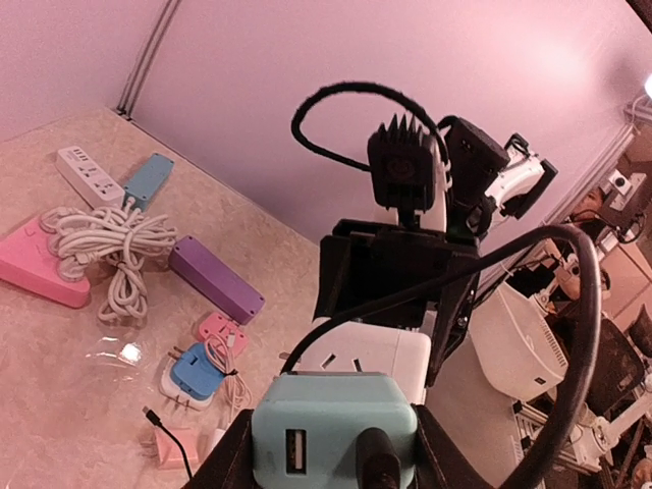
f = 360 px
When you look at this picture and think about how far things are from the camera, which would you say is nearer, the spot at pixel (400, 75) or the USB port at (295, 448)?
(a) the USB port at (295, 448) (b) the spot at pixel (400, 75)
a
When you look at this picture and think about how far things are from the camera, which would you say is nearer, the spot at pixel (141, 45) or the plug at (326, 428)?
(a) the plug at (326, 428) (b) the spot at pixel (141, 45)
a
When you look at this picture and think about how far things are from the camera, which would you say is nearer, the spot at pixel (351, 207) or the spot at pixel (176, 180)?
(a) the spot at pixel (351, 207) (b) the spot at pixel (176, 180)
b
When you look at this picture and think about how far things are from the camera, which would you say is nearer, the spot at pixel (139, 259) or the spot at pixel (132, 437)?
(a) the spot at pixel (139, 259) (b) the spot at pixel (132, 437)
b
Is the spot at pixel (131, 175) less than 40 centimeters out from the lens?
(a) Yes (b) No
b
Please estimate how far the USB port at (295, 448) lies from the plug at (326, 428). Give it in centimetres. A rough figure will do.
1 centimeter
Length of the straight line joining the spot at pixel (132, 437) and the spot at pixel (139, 259)?
(a) 102 centimeters (b) 12 centimeters (c) 50 centimeters (d) 24 centimeters
d
